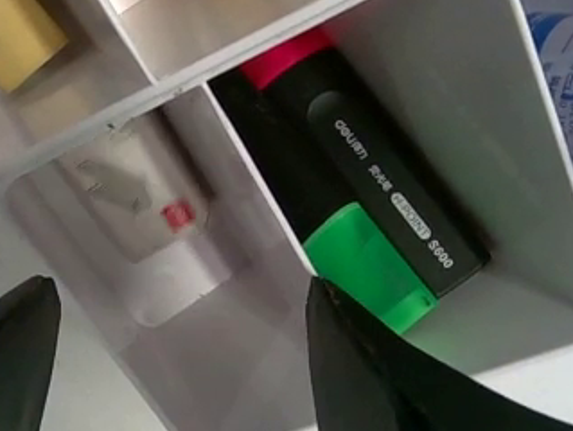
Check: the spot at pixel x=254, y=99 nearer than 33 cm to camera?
Yep
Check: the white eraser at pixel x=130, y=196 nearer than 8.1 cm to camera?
Nope
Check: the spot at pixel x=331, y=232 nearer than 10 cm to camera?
Nope
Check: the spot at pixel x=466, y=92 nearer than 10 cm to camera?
Nope
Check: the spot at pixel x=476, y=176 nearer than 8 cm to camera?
Nope
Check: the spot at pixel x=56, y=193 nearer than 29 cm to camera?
Yep
